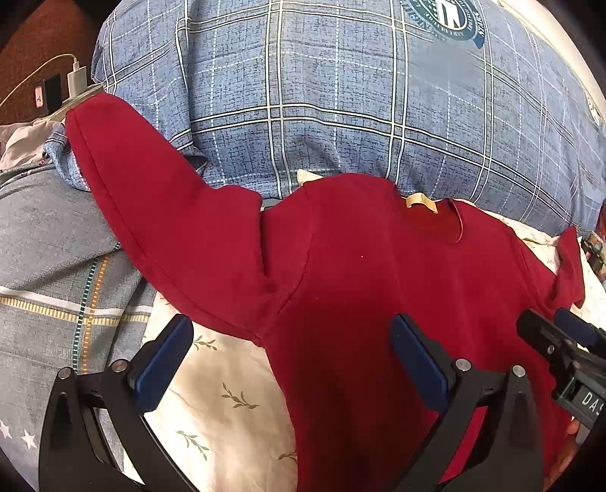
Input: Distance of the spot at pixel (330, 348) from the lens?
Output: around 12.1 centimeters
Input: What's the z-distance of the spot at pixel (393, 143) from the camera?
Output: around 22.5 centimeters
Input: The spot at pixel (431, 349) or the spot at pixel (394, 172): which one is nearer the camera?
Output: the spot at pixel (431, 349)
Input: So how far away from us is the spot at pixel (438, 83) in this picture?
Output: around 17.6 centimeters
